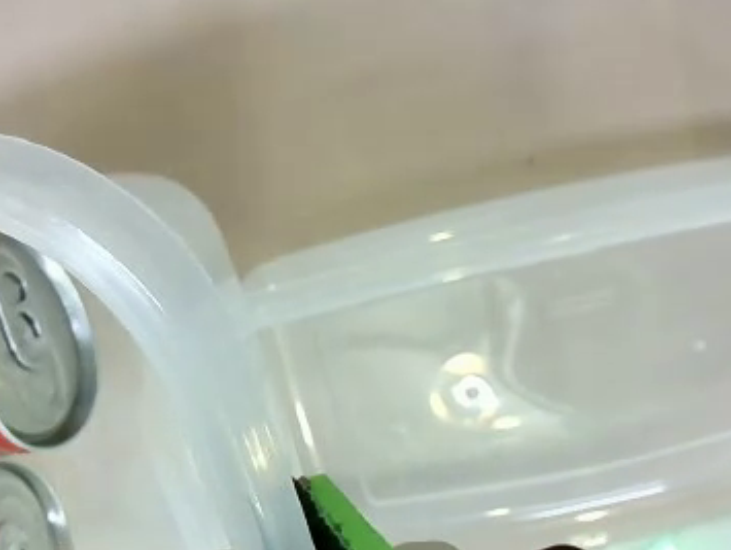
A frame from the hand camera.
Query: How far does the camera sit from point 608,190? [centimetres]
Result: That's 29.7cm.
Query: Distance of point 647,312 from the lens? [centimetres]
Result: Close to 31.8cm.
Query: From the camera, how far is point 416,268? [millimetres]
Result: Around 310mm.
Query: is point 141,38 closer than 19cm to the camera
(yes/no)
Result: no
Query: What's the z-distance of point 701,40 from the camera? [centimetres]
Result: Estimated at 27.2cm.
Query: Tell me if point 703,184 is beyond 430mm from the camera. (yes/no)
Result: no
